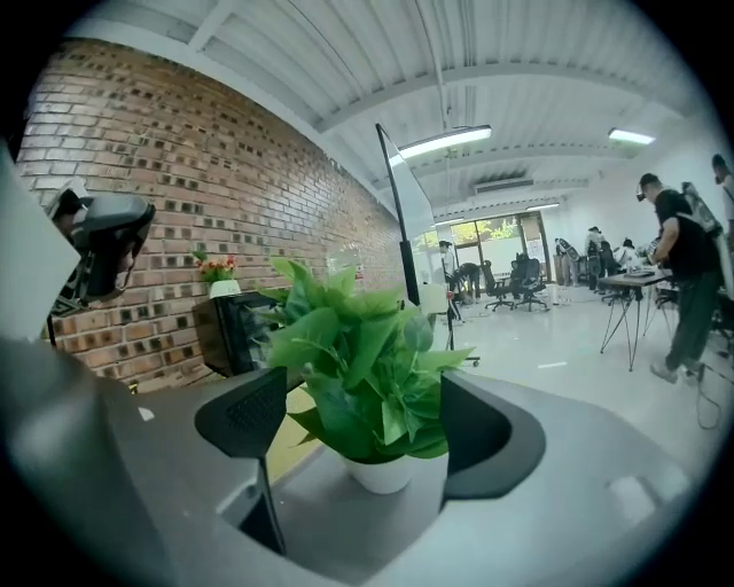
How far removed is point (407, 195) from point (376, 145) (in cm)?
208.7

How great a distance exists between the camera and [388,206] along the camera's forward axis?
3.490 m

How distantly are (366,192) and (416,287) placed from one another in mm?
2362

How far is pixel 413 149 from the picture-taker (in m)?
1.682

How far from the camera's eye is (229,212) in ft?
2.287

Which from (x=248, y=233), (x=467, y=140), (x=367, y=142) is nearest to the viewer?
(x=248, y=233)

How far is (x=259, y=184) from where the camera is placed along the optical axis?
0.859 meters

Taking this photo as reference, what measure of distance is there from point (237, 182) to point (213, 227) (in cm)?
31.3

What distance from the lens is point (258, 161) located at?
840 mm

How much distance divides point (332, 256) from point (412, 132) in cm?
217.9

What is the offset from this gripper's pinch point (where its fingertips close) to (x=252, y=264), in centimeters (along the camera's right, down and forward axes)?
(-59.3, -17.3, 70.7)

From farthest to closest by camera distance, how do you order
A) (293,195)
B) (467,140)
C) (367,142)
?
(367,142) > (467,140) > (293,195)

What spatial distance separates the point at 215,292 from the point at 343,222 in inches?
55.08

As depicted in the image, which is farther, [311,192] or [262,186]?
[311,192]

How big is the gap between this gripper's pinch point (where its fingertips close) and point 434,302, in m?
0.543

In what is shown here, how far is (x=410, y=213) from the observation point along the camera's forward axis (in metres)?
0.698

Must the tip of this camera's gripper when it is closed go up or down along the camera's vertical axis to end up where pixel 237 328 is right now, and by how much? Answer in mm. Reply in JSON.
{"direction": "down", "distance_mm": 52}

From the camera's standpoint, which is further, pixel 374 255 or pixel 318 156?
pixel 374 255

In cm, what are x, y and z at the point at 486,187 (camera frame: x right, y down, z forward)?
(258.8, -213.4, 293.6)

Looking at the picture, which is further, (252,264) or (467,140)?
(467,140)

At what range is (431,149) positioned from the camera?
1681 mm

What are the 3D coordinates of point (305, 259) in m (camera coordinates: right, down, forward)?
(-0.432, -0.195, 1.182)

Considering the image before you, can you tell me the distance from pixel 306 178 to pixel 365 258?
3.621ft

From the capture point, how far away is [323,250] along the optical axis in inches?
54.25

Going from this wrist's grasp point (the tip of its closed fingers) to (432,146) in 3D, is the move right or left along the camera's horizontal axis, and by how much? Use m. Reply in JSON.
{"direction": "right", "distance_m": 0.793}

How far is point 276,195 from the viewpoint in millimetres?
981

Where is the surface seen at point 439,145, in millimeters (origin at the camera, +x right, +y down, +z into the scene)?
(868, -1672, 1591)
